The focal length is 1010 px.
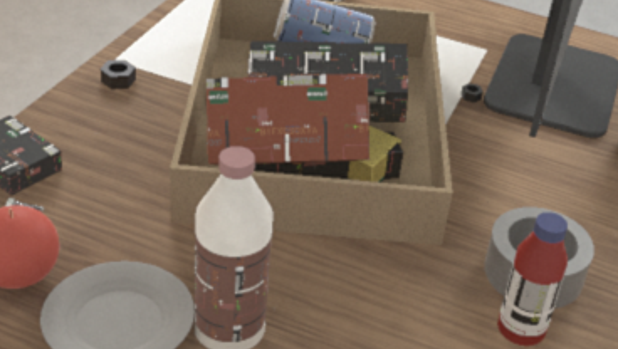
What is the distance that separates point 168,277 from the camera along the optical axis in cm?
103.2

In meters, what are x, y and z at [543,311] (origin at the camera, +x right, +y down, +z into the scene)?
(0.229, 0.134, 0.982)

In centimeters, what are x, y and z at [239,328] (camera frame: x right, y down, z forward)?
(-6.5, 14.4, 95.8)

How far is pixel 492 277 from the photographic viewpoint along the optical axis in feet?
3.52

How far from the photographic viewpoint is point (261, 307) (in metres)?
0.96

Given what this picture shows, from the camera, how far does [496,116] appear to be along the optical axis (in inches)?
52.48

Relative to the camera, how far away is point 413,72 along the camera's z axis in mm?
1397

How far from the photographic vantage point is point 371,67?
1.18 m

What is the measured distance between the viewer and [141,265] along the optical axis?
41.03 inches

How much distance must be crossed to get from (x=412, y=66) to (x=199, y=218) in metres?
0.59

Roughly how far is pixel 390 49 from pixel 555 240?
0.36 m

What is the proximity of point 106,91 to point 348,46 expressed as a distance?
0.33 metres

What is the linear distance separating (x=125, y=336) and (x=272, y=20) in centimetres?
57.6

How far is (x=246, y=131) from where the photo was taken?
3.656 feet
